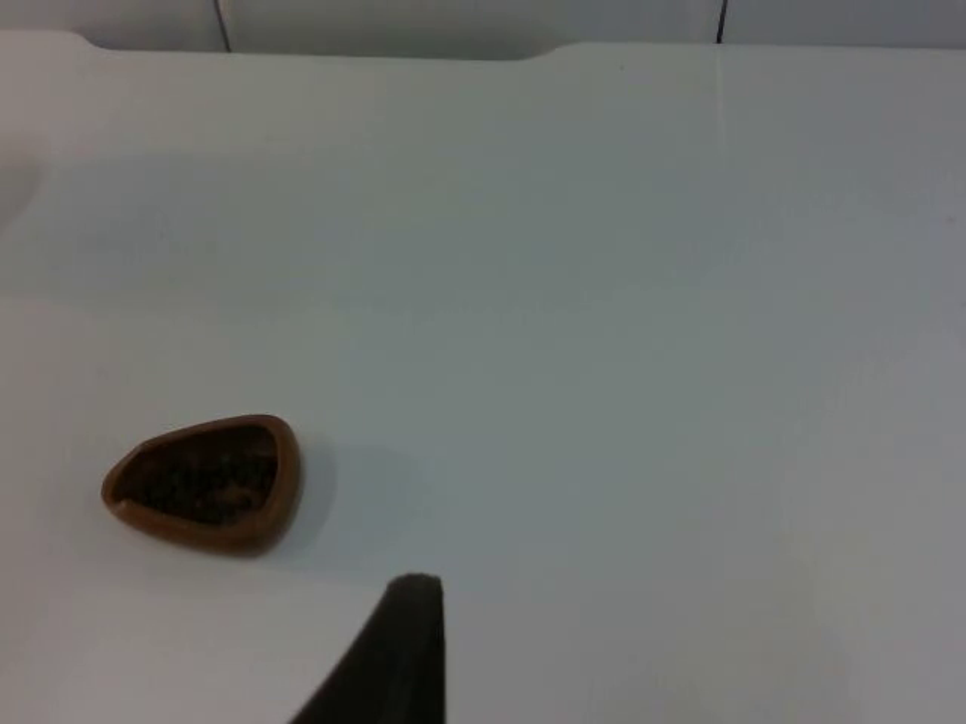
Looking at this picture, how long is the brown cup @ (257, 436) (centimeters)? 9.7 centimeters.
Checking: how far is the brown cup @ (257, 436) from my camera right now (centimeters)? 46.6 centimeters.
